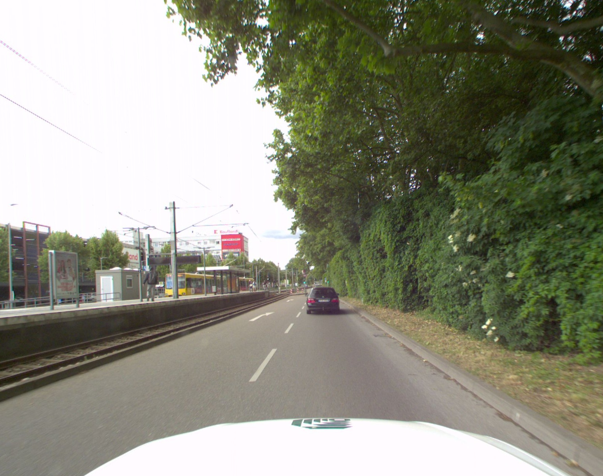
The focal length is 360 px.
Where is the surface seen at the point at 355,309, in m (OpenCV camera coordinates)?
(3.27, 4.23, 20.90)

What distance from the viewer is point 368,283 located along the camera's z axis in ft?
70.5

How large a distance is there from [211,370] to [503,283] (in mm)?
5666

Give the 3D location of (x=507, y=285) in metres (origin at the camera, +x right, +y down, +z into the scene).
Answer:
(3.83, 0.87, 6.46)

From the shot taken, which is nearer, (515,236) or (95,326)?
(515,236)

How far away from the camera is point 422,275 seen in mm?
13475

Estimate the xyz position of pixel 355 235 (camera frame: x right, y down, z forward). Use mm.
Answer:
(3259, -62, 21506)

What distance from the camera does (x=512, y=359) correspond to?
557cm

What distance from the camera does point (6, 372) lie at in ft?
25.4

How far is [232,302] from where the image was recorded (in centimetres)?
3417

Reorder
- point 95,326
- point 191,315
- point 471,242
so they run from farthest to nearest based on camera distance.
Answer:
point 191,315 > point 95,326 > point 471,242

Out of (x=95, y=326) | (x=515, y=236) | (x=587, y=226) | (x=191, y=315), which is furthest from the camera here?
(x=191, y=315)

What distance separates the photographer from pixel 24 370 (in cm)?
807

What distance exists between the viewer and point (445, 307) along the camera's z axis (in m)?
10.1

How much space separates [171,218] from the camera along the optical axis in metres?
25.5

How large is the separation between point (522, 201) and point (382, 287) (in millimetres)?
12345

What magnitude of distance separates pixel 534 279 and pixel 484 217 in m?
1.41

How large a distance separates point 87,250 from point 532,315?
172 feet

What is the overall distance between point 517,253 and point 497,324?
151cm

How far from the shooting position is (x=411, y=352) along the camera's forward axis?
7.63 meters

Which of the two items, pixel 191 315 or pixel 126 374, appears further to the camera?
pixel 191 315

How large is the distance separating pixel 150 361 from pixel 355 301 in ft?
69.7

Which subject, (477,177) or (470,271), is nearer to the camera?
(477,177)
